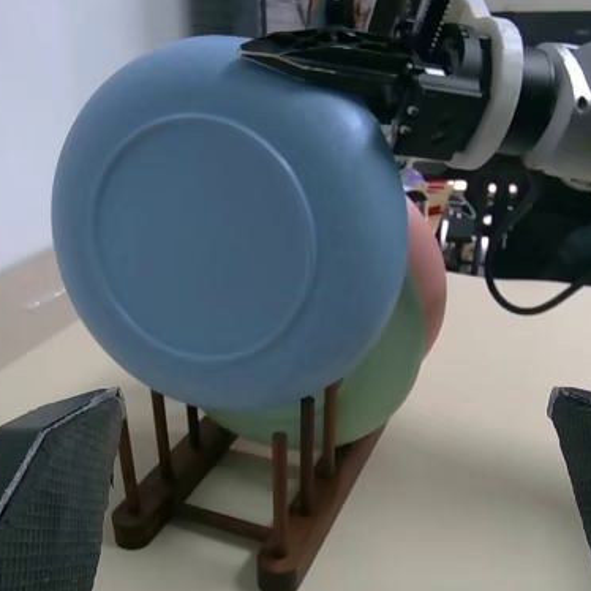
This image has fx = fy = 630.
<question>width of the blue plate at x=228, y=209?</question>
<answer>0.166 meters</answer>
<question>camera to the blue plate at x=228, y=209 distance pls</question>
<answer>0.260 meters</answer>
